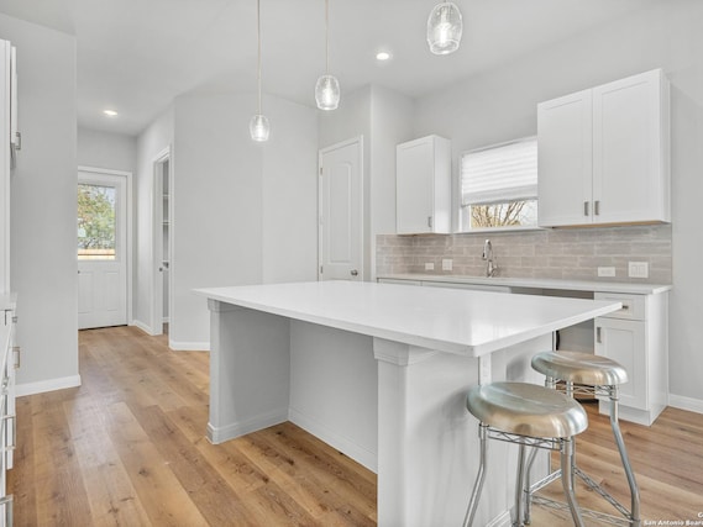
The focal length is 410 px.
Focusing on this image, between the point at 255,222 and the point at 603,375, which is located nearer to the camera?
the point at 603,375

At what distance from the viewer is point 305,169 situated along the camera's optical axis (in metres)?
4.84

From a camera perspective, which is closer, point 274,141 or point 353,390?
point 353,390

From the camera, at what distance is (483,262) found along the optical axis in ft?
13.0

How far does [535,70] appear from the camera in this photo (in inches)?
140

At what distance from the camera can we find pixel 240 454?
2210 millimetres

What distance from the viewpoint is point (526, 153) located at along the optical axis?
143 inches

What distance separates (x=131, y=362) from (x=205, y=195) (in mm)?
1889

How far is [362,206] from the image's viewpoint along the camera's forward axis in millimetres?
4226

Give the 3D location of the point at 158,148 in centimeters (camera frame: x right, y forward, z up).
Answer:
(-241, 518, 144)

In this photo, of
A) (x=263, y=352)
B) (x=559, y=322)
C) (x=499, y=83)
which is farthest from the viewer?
(x=499, y=83)

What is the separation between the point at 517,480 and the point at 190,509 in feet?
4.42

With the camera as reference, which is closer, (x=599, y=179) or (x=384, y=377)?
(x=384, y=377)

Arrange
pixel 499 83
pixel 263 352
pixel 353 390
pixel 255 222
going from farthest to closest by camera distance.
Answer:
pixel 255 222, pixel 499 83, pixel 263 352, pixel 353 390

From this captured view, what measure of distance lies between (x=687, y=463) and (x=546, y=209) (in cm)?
182

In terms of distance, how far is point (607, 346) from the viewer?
267 cm

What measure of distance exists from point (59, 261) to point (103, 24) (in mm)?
1876

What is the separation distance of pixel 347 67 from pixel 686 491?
12.4ft

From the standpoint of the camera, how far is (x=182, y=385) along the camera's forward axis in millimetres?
3371

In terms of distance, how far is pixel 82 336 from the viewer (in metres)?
5.34

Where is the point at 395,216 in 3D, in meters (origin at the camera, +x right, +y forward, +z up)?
(0.48, 4.39, 0.50)

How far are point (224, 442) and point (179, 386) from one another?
1199 mm

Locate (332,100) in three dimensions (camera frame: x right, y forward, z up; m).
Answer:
(-0.10, 2.23, 0.88)
